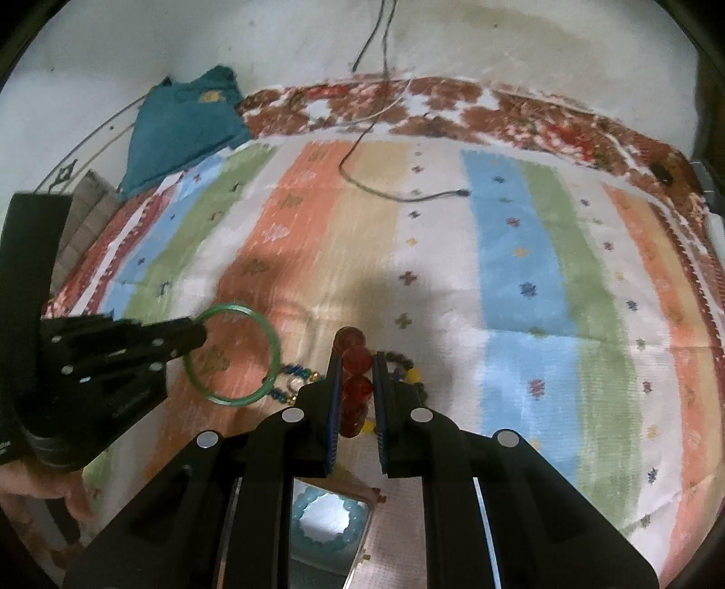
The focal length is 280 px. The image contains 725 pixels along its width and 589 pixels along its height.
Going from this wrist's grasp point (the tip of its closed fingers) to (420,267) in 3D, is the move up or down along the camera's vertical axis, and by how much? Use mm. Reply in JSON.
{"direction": "up", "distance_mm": 70}

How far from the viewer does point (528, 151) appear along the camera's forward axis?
0.46 metres

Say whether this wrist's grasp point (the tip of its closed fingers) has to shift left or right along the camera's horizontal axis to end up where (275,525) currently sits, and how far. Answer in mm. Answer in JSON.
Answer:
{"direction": "left", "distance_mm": 18}

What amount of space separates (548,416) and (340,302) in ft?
0.80

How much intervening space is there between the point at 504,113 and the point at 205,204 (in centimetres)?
71.4

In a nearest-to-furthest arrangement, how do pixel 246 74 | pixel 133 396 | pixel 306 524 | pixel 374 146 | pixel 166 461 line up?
1. pixel 133 396
2. pixel 306 524
3. pixel 166 461
4. pixel 374 146
5. pixel 246 74

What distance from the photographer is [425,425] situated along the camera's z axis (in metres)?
0.07

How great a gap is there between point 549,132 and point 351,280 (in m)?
0.64

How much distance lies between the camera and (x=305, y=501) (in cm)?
18.4

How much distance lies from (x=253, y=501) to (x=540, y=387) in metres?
0.26

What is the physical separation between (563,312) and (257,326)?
0.34 metres

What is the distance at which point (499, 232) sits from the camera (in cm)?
33.0

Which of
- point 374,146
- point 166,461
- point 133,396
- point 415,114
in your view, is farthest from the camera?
point 415,114

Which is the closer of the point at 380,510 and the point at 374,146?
the point at 380,510

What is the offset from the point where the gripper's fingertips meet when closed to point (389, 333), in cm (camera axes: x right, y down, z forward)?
(2.6, -0.1, 14.0)

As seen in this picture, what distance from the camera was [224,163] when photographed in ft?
1.68

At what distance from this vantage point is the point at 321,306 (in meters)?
0.30

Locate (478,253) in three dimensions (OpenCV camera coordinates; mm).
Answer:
(141, -53, 313)

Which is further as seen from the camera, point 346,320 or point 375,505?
point 346,320

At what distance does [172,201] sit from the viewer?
1.546 feet

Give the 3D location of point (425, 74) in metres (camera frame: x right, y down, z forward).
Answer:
(0.187, -0.651, 0.607)

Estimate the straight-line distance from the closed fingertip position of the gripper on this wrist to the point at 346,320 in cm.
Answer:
15.4

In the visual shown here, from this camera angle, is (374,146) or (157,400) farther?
(374,146)

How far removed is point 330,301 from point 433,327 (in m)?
0.11

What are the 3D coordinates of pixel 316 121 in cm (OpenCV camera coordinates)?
(-11.1, -43.3, 58.4)

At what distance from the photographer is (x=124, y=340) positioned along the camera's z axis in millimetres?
123

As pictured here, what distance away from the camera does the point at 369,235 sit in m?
0.35
